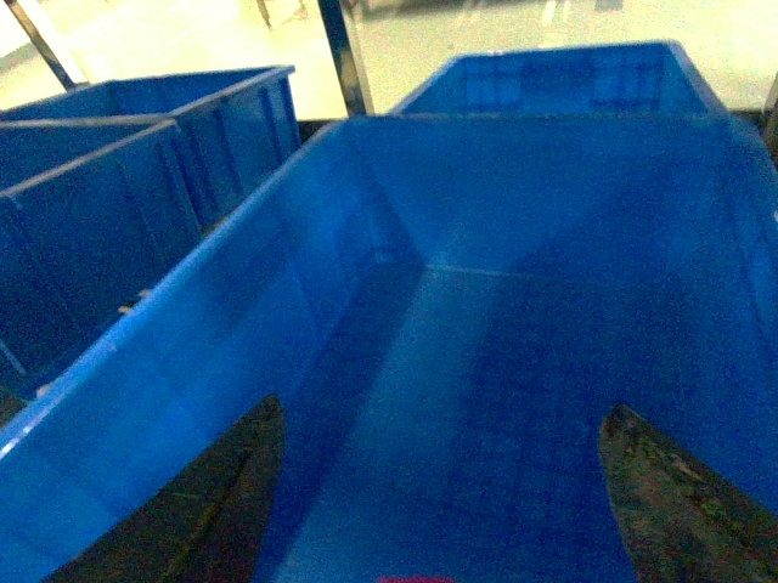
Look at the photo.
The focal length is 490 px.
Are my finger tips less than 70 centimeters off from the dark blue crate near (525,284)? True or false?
true

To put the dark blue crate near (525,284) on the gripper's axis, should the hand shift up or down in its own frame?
down

